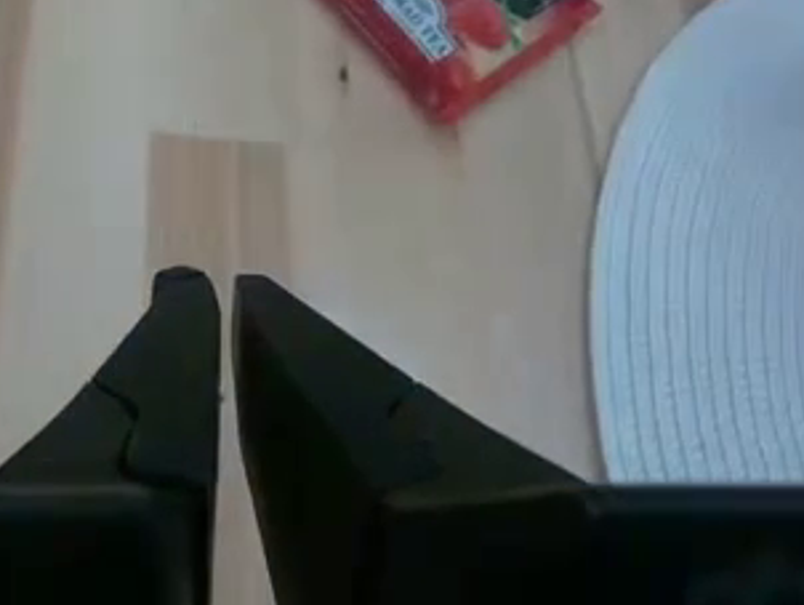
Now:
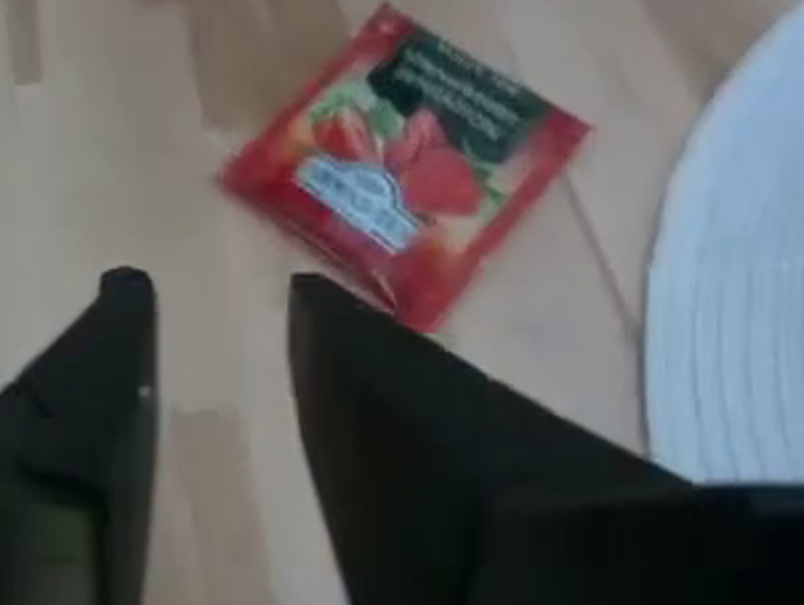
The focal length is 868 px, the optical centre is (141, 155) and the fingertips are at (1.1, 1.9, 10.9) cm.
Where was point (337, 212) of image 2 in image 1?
[393, 19]
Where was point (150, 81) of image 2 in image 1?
out of view
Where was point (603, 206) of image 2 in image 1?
[594, 74]
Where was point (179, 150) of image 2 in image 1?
out of view
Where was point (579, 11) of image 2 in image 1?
out of view
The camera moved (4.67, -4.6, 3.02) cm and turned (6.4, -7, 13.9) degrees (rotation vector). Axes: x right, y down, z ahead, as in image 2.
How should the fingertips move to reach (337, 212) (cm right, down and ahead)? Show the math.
Match in image 1: (393, 19)
Lens distortion: small
Corrected for the turn = (393, 19) rotated by (-6.4, 7, -13.9) degrees = (477, 42)
Shift in y = 42 - 212 = -170 px
Pixels from centre = 42 - 155 = -113 px
Depth = (focal length * move down - pixels from centre * move ahead) / shift = (868 * (-4.6) - (-113) * 3.02) / (-170) = (-3992.8 - (-341.26)) / (-170) = -3651.54 / (-170) = 21.5 cm
Right of the camera = (x - centre x) * depth / focal length = (337 - 141) * 21.5 / 868 = 4.9 cm
Down from the camera = (y - centre y) * depth / focal length = (212 - 155) * 21.5 / 868 = 1.4 cm
Offset = (right, down, depth) - fingertips = (4.9, 1.4, 21.5) - (1.1, 1.9, 10.9) = (3.8, -0.5, 10.6) cm
Between the fingers? no
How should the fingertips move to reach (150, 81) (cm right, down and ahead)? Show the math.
Match in image 1: out of view, so can't triangulate
Estimated depth ~ 24.5 cm
Right of the camera = (x - centre x) * depth / focal length = (150 - 141) * 24.5 / 868 = 0.3 cm
Down from the camera = (y - centre y) * depth / focal length = (81 - 155) * 24.5 / 868 = -2.1 cm
Offset = (right, down, depth) - fingertips = (0.3, -2.1, 24.5) - (1.1, 1.9, 10.9) = (-0.8, -4.0, 13.6) cm
Between the fingers? no
